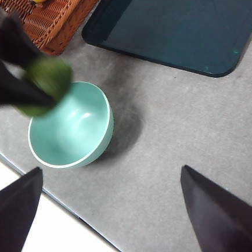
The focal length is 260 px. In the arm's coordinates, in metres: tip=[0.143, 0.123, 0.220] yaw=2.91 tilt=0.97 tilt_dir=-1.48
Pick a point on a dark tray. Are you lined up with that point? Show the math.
Dark tray: at (176, 20)
Spot straight below the gripper: (189, 225)
Offset right in the picture: about 0.025 m (as if seen from straight overhead; perspective puts the point's pixel left of the landing spot)
Offset up in the picture: about 0.287 m
Picture right, in the arm's axes = (cos(yaw), sin(yaw)) = (cos(2.91), sin(2.91)) = (-0.973, 0.230)
Picture up, in the arm's axes = (-sin(yaw), cos(yaw)) = (-0.230, -0.973)
Move = offset right * picture right + offset up * picture up = 0.025 * (-0.973, 0.230) + 0.287 * (-0.230, -0.973) = (-0.090, -0.274) m
Goal = tip + move = (0.143, 0.123) + (-0.090, -0.274) = (0.053, -0.151) m
Length of the move = sqrt((-0.090)^2 + (-0.274)^2) = 0.288 m
Lined up (within 0.02 m)? 0.288 >= 0.02, so no
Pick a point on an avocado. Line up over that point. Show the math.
Avocado: at (50, 80)
Spot straight below the gripper: (189, 225)
Offset right in the picture: about -0.093 m
Offset up in the picture: about 0.121 m
Picture right, in the arm's axes = (cos(yaw), sin(yaw)) = (cos(2.91), sin(2.91)) = (-0.973, 0.230)
Picture up, in the arm's axes = (-sin(yaw), cos(yaw)) = (-0.230, -0.973)
Move = offset right * picture right + offset up * picture up = -0.093 * (-0.973, 0.230) + 0.121 * (-0.230, -0.973) = (0.063, -0.139) m
Goal = tip + move = (0.143, 0.123) + (0.063, -0.139) = (0.206, -0.016) m
Length of the move = sqrt(0.063^2 + (-0.139)^2) = 0.153 m
Lined up to begin with (within 0.02 m)? 0.153 >= 0.02, so no
